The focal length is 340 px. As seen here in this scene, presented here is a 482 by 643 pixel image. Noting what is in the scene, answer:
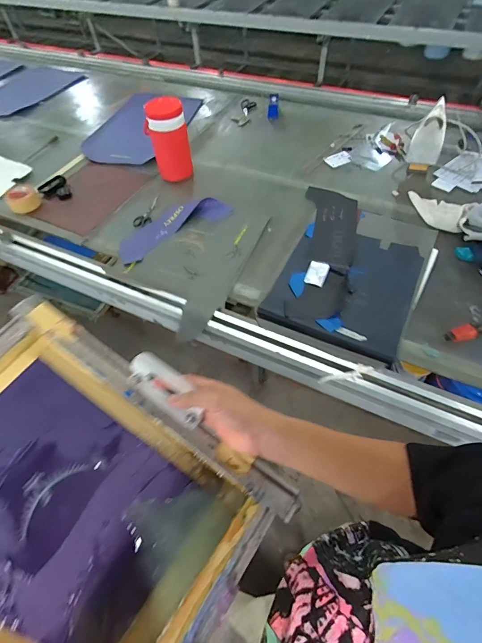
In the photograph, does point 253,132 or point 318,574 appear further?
point 253,132

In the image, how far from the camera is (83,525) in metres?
0.422

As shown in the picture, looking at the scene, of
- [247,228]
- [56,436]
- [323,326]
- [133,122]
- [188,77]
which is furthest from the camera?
[188,77]

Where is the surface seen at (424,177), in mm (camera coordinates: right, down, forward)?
(686, -540, 1271)

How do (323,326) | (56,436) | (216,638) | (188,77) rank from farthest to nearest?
(188,77), (323,326), (56,436), (216,638)

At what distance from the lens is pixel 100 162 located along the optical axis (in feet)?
4.792

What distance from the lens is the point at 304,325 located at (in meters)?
0.888

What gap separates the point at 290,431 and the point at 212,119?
1729 millimetres

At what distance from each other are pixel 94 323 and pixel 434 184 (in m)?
1.645

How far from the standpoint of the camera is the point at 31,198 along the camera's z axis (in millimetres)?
1247

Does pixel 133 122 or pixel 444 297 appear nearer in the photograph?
pixel 444 297

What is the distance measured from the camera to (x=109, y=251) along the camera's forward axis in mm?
1101

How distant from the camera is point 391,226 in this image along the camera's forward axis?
1.138 m

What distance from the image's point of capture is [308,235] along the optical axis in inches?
43.56

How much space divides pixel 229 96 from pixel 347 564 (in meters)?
2.036

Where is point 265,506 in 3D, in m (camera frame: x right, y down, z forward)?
(0.030, 0.225, 0.413)

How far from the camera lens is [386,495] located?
1.338 ft

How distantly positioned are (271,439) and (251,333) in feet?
1.588

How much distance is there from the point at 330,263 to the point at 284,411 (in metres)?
0.854

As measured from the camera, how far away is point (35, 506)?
0.430m

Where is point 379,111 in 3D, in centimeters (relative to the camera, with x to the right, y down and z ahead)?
(67.3, -102.0, 164.9)

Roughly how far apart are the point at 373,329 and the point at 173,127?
983 millimetres
